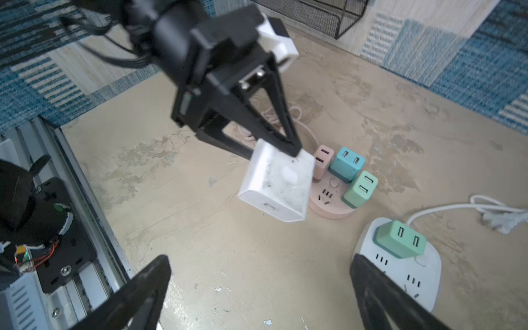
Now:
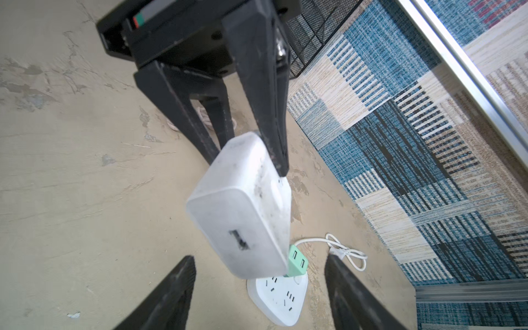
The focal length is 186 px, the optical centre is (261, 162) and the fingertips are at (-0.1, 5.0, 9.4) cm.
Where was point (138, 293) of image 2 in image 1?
[253, 275]
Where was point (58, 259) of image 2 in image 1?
[202, 253]
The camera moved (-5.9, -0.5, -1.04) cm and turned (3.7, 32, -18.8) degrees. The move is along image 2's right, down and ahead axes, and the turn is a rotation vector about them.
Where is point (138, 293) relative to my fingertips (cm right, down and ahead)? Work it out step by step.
Match in image 1: (253, 275)
Lens distortion: small, but non-square pixels can throw off triangulation
Depth by eye ≈ 22.0 cm
Right of the camera ≈ -14.5 cm
Down from the camera ≈ 14.5 cm
Offset = (right, down, depth) - fingertips = (-14.5, 14.5, 22.0) - (-0.1, 5.0, 9.4) = (-14.4, 9.5, 12.6) cm
Between the fingers? no
